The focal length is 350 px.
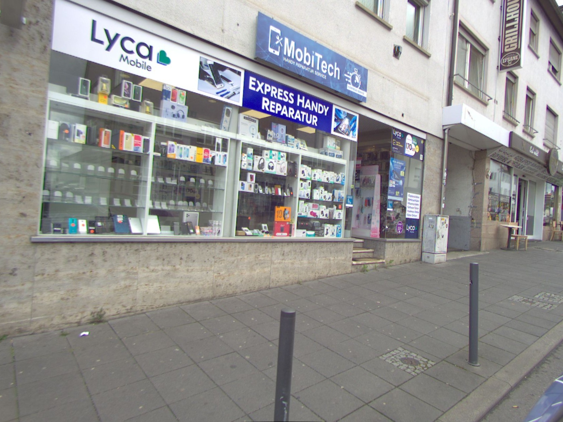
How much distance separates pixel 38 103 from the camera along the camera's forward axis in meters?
3.33

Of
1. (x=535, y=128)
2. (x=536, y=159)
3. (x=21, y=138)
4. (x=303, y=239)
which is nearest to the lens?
(x=21, y=138)

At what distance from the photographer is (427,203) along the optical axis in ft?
26.8

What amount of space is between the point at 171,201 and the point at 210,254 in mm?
2740

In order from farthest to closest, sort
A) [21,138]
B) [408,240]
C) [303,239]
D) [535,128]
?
[535,128] > [408,240] > [303,239] > [21,138]

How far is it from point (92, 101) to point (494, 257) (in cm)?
958

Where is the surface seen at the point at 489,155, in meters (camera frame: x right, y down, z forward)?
(6.27, -1.60, 10.42)

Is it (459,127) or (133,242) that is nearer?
(133,242)

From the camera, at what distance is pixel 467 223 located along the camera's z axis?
10.7m

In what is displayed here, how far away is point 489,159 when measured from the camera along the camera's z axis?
34.2 ft

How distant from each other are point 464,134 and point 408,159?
6.63 feet

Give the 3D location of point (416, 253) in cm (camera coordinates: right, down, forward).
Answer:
(307, 92, 792)

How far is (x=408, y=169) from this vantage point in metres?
8.43

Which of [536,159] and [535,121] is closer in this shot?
[536,159]

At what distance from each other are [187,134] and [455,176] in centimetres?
941

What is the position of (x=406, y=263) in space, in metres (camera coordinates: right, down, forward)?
(2.71, 1.09, 7.54)

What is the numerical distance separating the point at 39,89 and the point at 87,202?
119 centimetres

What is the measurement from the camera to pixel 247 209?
10.1m

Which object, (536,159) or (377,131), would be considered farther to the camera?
(536,159)

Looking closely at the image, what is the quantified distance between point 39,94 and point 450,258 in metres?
8.49

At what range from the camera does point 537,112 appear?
13295 mm

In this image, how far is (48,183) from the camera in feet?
11.8

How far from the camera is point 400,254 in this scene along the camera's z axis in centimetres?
751
